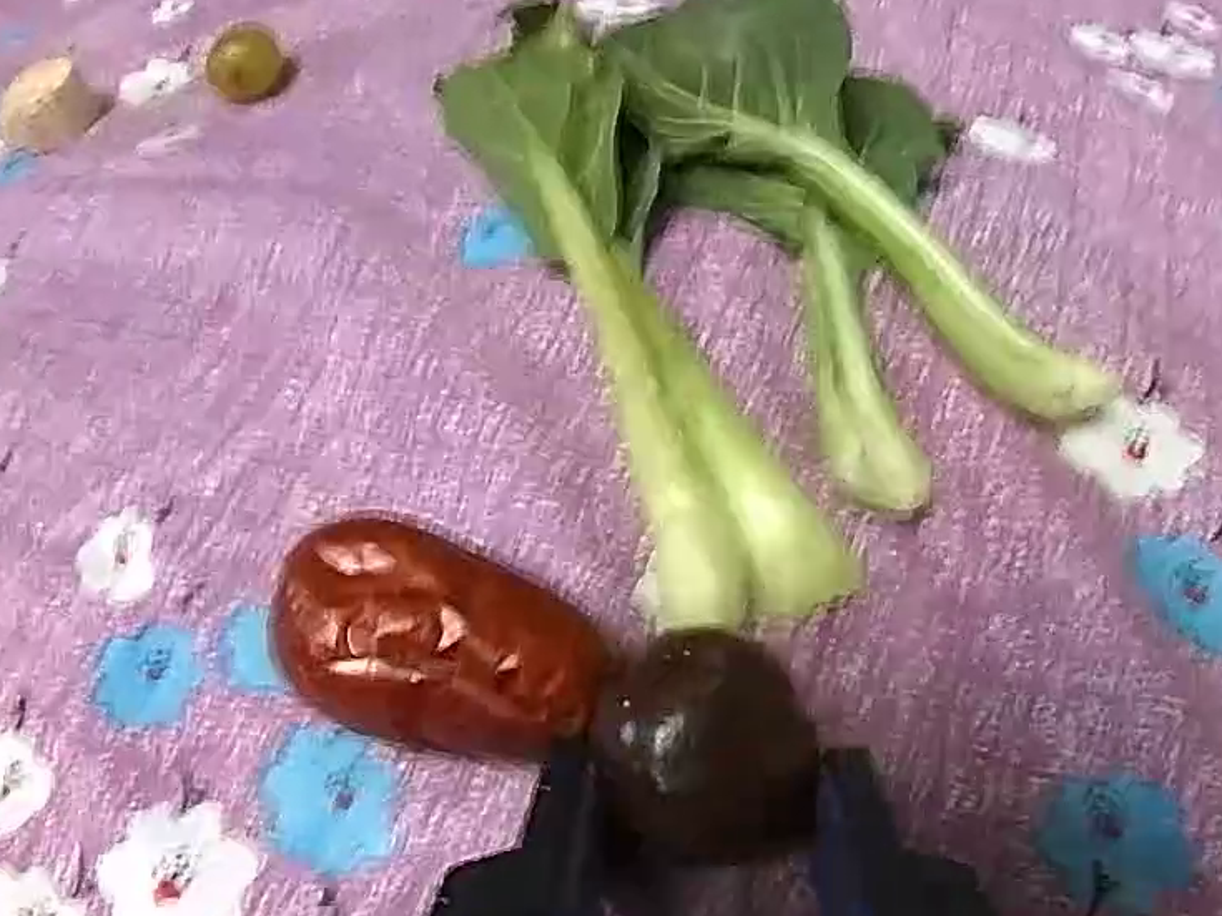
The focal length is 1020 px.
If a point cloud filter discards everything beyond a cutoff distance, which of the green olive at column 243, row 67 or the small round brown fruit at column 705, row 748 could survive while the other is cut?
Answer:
the small round brown fruit
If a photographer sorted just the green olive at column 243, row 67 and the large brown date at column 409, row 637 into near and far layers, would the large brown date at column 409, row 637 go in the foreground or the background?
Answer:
the foreground
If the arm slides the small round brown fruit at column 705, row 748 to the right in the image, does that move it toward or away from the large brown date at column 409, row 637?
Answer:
away from
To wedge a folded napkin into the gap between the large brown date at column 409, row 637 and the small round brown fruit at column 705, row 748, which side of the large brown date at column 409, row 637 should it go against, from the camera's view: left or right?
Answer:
right
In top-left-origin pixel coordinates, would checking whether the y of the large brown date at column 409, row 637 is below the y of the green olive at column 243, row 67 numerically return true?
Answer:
no
